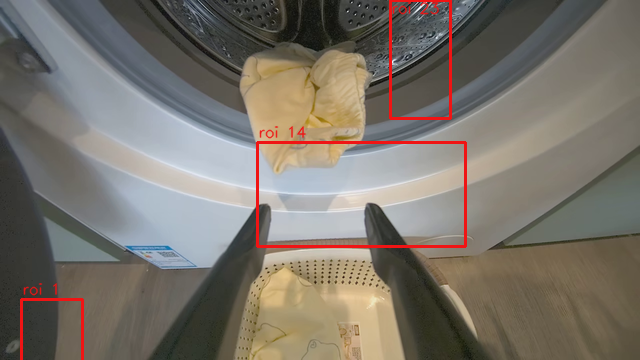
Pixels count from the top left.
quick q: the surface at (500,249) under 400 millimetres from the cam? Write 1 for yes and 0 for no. 0
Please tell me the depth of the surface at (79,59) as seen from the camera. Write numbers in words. One hundred fifty millimetres
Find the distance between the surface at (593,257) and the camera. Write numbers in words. Five hundred eight millimetres
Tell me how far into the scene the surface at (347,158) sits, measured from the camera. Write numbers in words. Two hundred forty-five millimetres
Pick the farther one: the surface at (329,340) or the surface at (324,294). The surface at (324,294)
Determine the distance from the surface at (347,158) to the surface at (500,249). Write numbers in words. Four hundred seventy-five millimetres
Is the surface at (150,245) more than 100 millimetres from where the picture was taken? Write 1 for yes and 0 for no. 1
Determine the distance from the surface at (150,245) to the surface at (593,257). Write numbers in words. Eight hundred seventy-two millimetres
